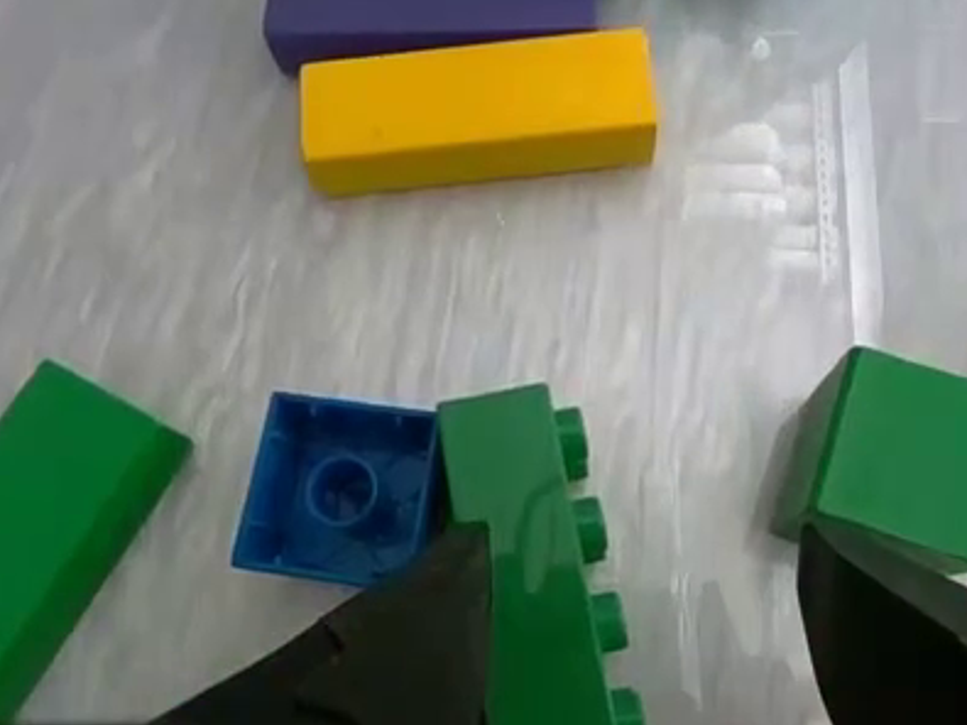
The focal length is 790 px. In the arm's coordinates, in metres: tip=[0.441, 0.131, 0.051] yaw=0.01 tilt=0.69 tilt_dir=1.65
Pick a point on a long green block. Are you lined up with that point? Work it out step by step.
Long green block: at (539, 598)
Where the gripper would land, going straight down: (635, 602)
Error right in the image ≈ -0.015 m
Error up in the image ≈ -0.003 m
Image right, in the arm's axes = (cos(yaw), sin(yaw)) = (cos(0.01), sin(0.01)) = (1.000, 0.010)
Image up, in the arm's axes = (-sin(yaw), cos(yaw)) = (-0.010, 1.000)
Move = error right × image right + error up × image up = -0.015 × (1.000, 0.010) + (-0.003) × (-0.010, 1.000) = (-0.015, -0.003) m
Target = tip + move = (0.441, 0.131) + (-0.015, -0.003) = (0.426, 0.128) m
Distance to move = √((-0.015)² + (-0.003)²) = 0.015 m
Lined up (within 0.02 m)? 0.015 < 0.02, so yes
